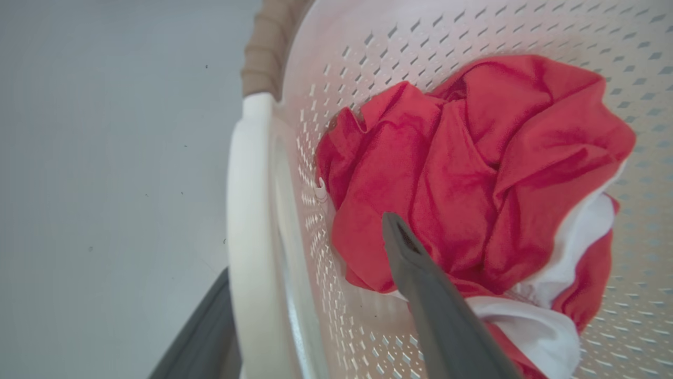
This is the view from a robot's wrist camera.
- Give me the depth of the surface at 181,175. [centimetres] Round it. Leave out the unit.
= 20
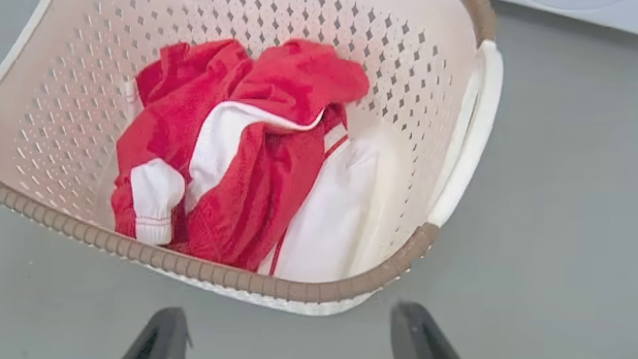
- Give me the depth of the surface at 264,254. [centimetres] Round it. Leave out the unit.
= 35
